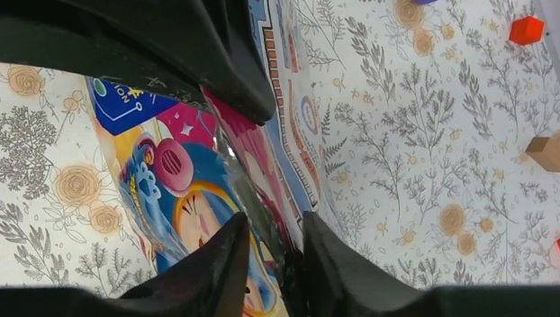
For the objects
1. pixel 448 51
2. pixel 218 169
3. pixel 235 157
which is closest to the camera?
pixel 235 157

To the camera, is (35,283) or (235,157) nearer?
(235,157)

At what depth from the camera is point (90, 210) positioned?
14.71 inches

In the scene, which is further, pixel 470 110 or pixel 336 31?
pixel 470 110

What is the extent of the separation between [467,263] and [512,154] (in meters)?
0.157

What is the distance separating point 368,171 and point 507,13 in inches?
11.09

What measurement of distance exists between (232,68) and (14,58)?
0.052 m

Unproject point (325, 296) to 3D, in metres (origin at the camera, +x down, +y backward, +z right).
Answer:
(0.028, -0.079, 0.009)

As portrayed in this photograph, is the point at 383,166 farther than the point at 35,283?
Yes

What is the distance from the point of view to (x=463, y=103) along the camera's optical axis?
491 millimetres

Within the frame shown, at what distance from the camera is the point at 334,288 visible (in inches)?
3.14

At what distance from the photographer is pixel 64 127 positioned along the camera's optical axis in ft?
1.199

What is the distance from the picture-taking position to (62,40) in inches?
3.09

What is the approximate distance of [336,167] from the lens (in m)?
0.445

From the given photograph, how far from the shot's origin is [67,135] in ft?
1.203

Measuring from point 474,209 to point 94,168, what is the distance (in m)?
0.452

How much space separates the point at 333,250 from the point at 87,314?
7.5cm

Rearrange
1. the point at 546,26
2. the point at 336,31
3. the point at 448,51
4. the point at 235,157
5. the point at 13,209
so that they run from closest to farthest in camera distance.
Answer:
the point at 235,157
the point at 13,209
the point at 336,31
the point at 448,51
the point at 546,26

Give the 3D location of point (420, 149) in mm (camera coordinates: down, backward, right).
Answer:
(-11, -475, 170)

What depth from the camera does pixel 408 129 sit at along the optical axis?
47.0 cm

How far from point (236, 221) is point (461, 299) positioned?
10.3cm

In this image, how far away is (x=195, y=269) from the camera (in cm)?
8.8

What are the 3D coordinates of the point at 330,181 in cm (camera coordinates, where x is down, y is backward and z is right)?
(2.6, -44.4, 5.8)
